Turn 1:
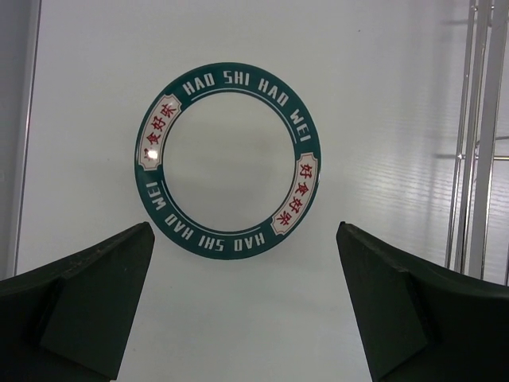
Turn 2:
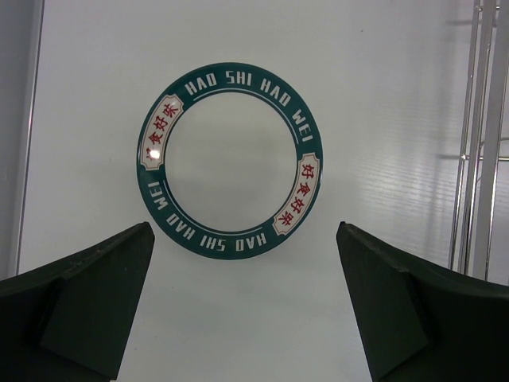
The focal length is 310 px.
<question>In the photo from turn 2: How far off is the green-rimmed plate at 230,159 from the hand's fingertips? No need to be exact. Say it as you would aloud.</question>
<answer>Sixteen centimetres.</answer>
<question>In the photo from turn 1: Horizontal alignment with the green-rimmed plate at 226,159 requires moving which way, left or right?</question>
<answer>Left.</answer>
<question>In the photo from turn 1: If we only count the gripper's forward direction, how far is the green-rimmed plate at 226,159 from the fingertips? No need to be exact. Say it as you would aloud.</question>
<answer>Thirteen centimetres.</answer>
